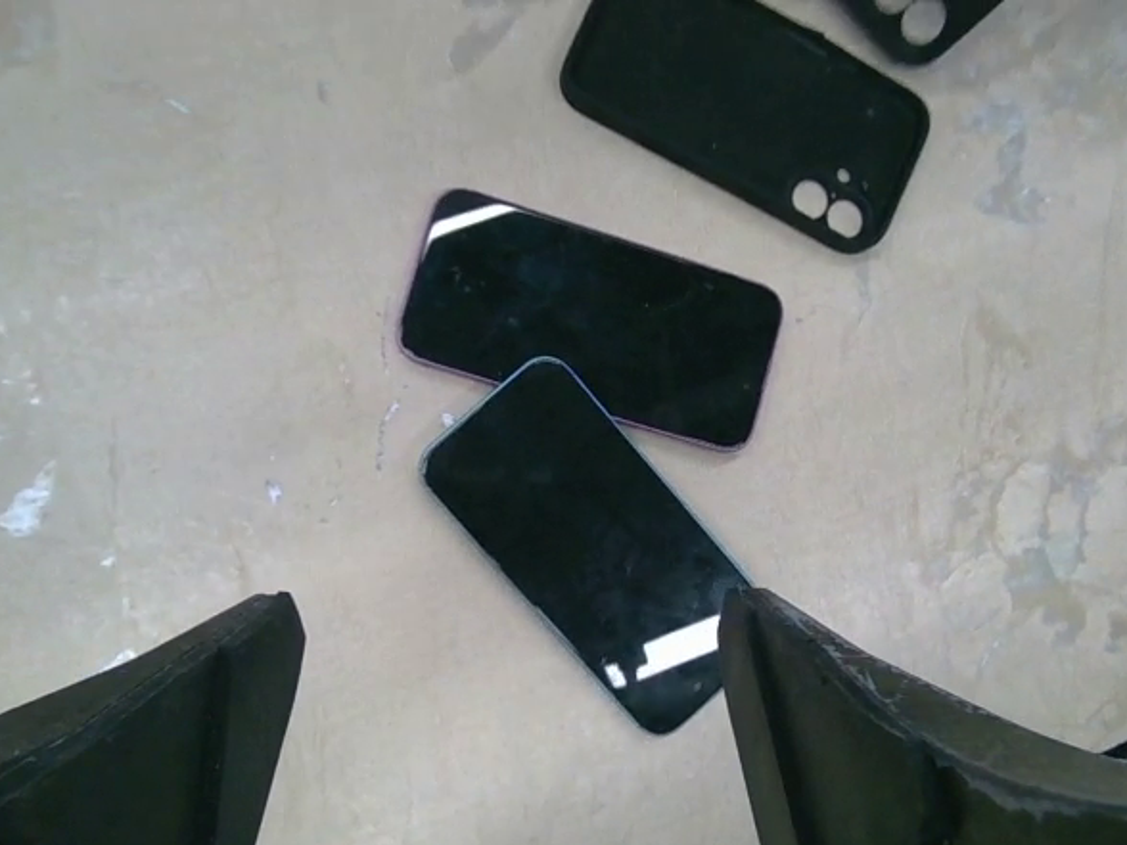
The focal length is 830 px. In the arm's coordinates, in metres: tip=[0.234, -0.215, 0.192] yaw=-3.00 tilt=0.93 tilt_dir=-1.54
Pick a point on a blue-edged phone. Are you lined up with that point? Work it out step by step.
Blue-edged phone: pixel (587, 543)
Where the gripper would land if it went straight down: (467, 571)
Gap right in the picture ≈ 0.047 m
Gap up in the picture ≈ 0.010 m
Picture right, in the arm's axes = (cos(yaw), sin(yaw)) = (cos(-3.00), sin(-3.00)) = (-0.990, -0.141)
Picture up, in the arm's axes = (-sin(yaw), cos(yaw)) = (0.141, -0.990)
Move = gap right · picture right + gap up · picture up = 0.047 · (-0.990, -0.141) + 0.010 · (0.141, -0.990) = (-0.045, -0.017) m
New position = tip + move = (0.234, -0.215) + (-0.045, -0.017) = (0.189, -0.232) m
Length of the move = √((-0.045)² + (-0.017)²) = 0.048 m
Lined up (within 0.02 m)? 0.048 ≥ 0.02, so no
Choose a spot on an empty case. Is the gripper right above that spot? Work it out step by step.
Empty case: pixel (744, 115)
Where the gripper would land if it went straight down: (467, 571)
Gap right in the picture ≈ 0.113 m
Gap up in the picture ≈ 0.188 m
Picture right, in the arm's axes = (cos(yaw), sin(yaw)) = (cos(-3.00), sin(-3.00)) = (-0.990, -0.141)
Picture up, in the arm's axes = (-sin(yaw), cos(yaw)) = (0.141, -0.990)
Move = gap right · picture right + gap up · picture up = 0.113 · (-0.990, -0.141) + 0.188 · (0.141, -0.990) = (-0.085, -0.202) m
New position = tip + move = (0.234, -0.215) + (-0.085, -0.202) = (0.149, -0.417) m
Length of the move = √((-0.085)² + (-0.202)²) = 0.219 m
Lined up (within 0.02 m)? 0.219 ≥ 0.02, so no
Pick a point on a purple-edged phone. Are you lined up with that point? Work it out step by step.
Purple-edged phone: pixel (591, 315)
Where the gripper would land if it went straight down: (467, 571)
Gap right in the picture ≈ 0.047 m
Gap up in the picture ≈ 0.099 m
Picture right, in the arm's axes = (cos(yaw), sin(yaw)) = (cos(-3.00), sin(-3.00)) = (-0.990, -0.141)
Picture up, in the arm's axes = (-sin(yaw), cos(yaw)) = (0.141, -0.990)
Move = gap right · picture right + gap up · picture up = 0.047 · (-0.990, -0.141) + 0.099 · (0.141, -0.990) = (-0.033, -0.105) m
New position = tip + move = (0.234, -0.215) + (-0.033, -0.105) = (0.201, -0.320) m
Length of the move = √((-0.033)² + (-0.105)²) = 0.110 m
Lined up (within 0.02 m)? 0.110 ≥ 0.02, so no
